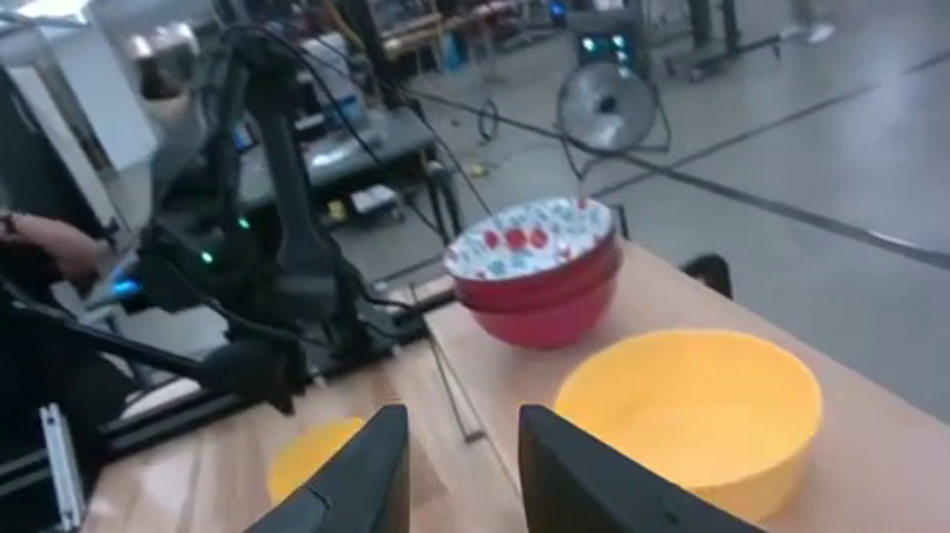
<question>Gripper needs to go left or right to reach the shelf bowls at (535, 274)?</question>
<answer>Right, as far as I can tell.</answer>
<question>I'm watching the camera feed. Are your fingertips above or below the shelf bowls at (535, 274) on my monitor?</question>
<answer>The fingertips appear below the shelf bowls at (535, 274) in the image.</answer>
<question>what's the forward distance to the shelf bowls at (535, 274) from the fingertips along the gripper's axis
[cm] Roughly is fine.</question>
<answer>I'd say 28 centimeters.</answer>
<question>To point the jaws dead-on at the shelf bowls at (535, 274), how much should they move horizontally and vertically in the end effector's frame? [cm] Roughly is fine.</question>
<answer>It's 7 centimeters to the right and 6 centimeters down.</answer>
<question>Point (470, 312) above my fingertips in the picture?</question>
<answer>Yes.</answer>
